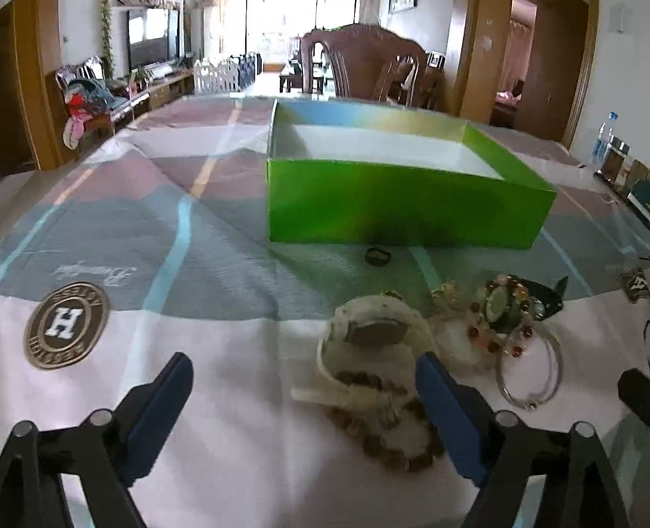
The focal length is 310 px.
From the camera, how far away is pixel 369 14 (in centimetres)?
423.1

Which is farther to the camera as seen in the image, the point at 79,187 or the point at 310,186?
the point at 79,187

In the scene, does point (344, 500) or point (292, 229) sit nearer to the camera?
point (344, 500)

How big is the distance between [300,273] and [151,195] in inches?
7.79

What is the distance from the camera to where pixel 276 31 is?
170.98 inches

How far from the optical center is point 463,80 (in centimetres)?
185.0

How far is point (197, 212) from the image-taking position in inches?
10.36

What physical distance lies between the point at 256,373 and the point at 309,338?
40 millimetres

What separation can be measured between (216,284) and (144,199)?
0.16 m

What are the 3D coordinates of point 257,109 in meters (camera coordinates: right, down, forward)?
(-0.132, -0.317, 0.568)

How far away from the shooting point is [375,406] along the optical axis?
149 millimetres

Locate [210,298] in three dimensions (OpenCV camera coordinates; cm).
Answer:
(-7.8, 2.3, 19.9)

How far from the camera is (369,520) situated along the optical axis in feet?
0.35

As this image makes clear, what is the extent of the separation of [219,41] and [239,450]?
6153 mm

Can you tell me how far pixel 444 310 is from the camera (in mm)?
211

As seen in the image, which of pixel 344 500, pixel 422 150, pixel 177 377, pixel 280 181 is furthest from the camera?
pixel 422 150

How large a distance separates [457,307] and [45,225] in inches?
16.59

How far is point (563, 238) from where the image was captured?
0.32 meters

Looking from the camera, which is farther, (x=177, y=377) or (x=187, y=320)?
(x=187, y=320)

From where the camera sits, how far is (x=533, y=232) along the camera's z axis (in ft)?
0.88

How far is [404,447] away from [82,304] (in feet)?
0.77

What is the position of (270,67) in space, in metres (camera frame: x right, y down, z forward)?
(-0.931, -3.601, 4.800)

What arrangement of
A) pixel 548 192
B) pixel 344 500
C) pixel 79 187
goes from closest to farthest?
pixel 344 500 < pixel 548 192 < pixel 79 187
